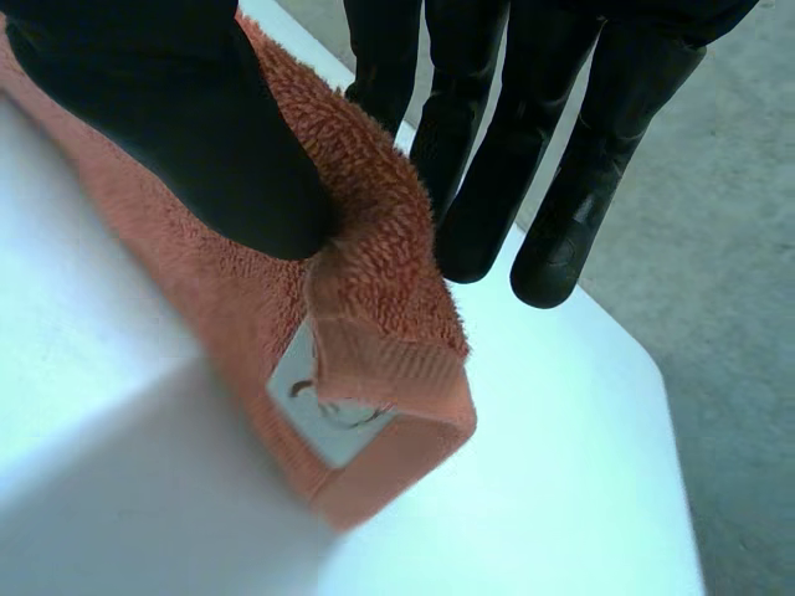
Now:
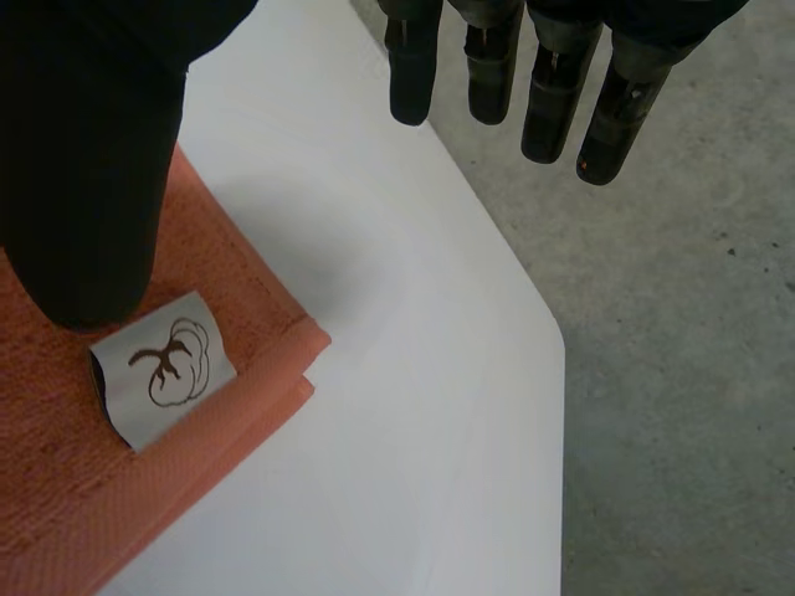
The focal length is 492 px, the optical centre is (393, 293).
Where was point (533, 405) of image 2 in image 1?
[640, 419]
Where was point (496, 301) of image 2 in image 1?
[587, 339]
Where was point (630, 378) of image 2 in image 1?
[736, 394]
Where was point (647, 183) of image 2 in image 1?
[698, 217]
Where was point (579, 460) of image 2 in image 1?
[710, 487]
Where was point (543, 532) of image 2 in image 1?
[671, 517]
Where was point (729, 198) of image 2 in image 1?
[778, 214]
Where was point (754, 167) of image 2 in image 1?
[792, 184]
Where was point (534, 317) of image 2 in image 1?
[626, 350]
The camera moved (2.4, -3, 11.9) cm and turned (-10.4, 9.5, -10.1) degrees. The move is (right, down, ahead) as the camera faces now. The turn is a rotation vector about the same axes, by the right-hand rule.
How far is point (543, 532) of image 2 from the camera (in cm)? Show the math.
In image 1: (671, 517)
Lens distortion: small
Corrected for the turn = (671, 517) rotated by (10.4, -9.5, 10.1) degrees = (528, 438)
Disparity in y = 438 - 532 = -94 px
Pixels from centre = 438 - 293 = 145 px
Depth = (focal length × move down - pixels from centre × move ahead) / disparity = (492 × (-3) - 145 × 11.9) / (-94) = (-1476 - 1725.5) / (-94) = -3201.5 / (-94) = 34.1 cm
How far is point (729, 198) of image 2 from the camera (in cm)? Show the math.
In image 1: (778, 214)
Lens distortion: small
Corrected for the turn = (778, 214) rotated by (10.4, -9.5, 10.1) degrees = (685, 191)
Disparity in x = 685 - 729 = -44 px
Pixels from centre = 685 - 393 = 292 px
Depth = (focal length × move right - pixels from centre × move ahead) / disparity = (492 × 2.4 - 292 × 11.9) / (-44) = (1180.8 - 3474.8) / (-44) = -2294 / (-44) = 52.1 cm
